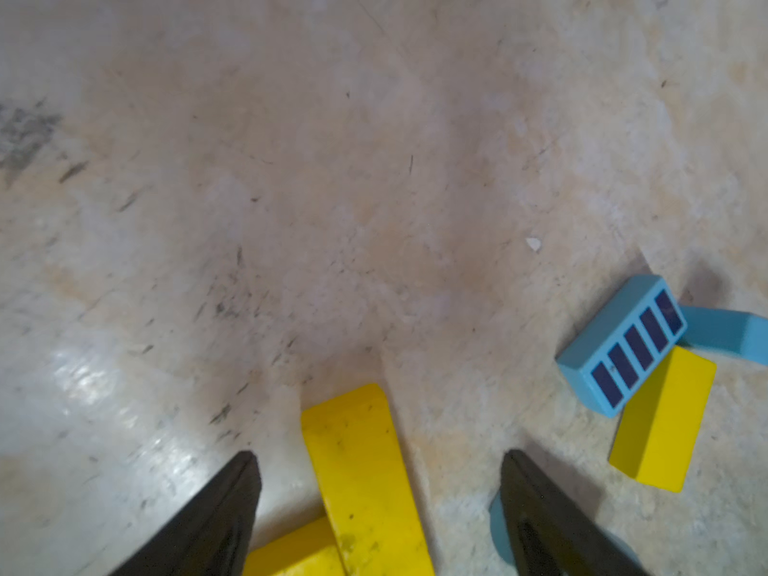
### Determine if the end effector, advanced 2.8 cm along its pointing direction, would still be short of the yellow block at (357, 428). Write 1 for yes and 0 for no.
0

